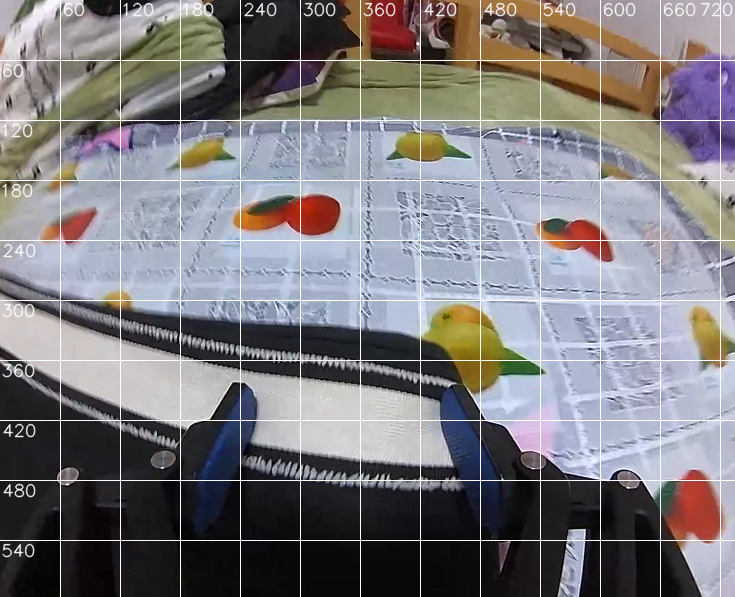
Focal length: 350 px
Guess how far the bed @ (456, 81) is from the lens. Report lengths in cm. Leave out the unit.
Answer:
62.8
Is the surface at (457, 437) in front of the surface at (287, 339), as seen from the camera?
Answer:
Yep
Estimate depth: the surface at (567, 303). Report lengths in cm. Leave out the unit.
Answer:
22.1
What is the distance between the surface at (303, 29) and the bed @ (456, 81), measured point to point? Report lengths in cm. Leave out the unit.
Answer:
34.4
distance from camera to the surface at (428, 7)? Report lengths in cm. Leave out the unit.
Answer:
134.6
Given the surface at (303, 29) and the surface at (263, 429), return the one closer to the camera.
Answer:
surface at (263, 429)
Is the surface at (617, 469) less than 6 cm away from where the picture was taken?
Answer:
Nope
